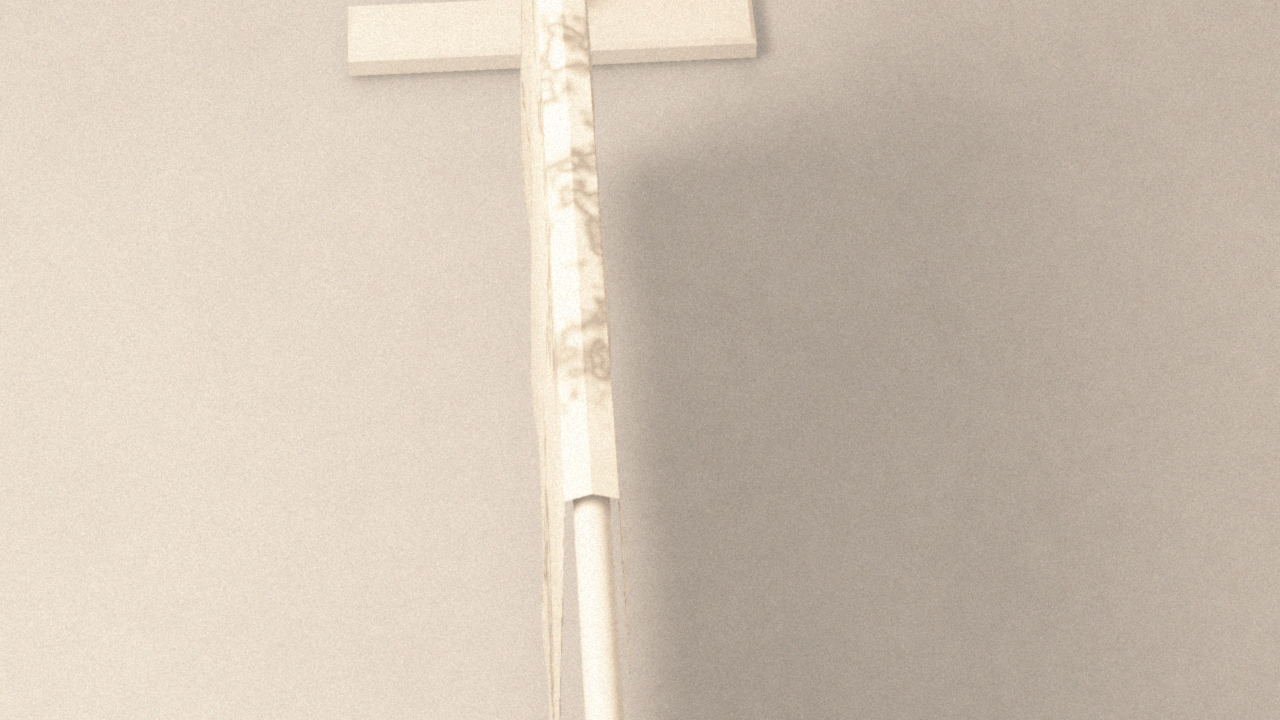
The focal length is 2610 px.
Could you check if the point at x=269, y=531 is closer to the camera than 50 centimetres? True or false?
=> false
Depth estimate for the point at x=676, y=691, please.
=> approximately 86.1 centimetres
Between the point at x=565, y=81 and the point at x=732, y=41, how much farther out is the latter?
=> approximately 34.1 centimetres
Estimate how far from the lens the point at x=591, y=12 is.
=> approximately 103.0 centimetres
Depth to the point at x=597, y=233, please.
=> approximately 65.3 centimetres
More than 200 centimetres between the camera and the point at x=508, y=37? True or false?
=> false
what's the real distance the point at x=591, y=12 to the point at x=508, y=37
=> approximately 3.5 centimetres
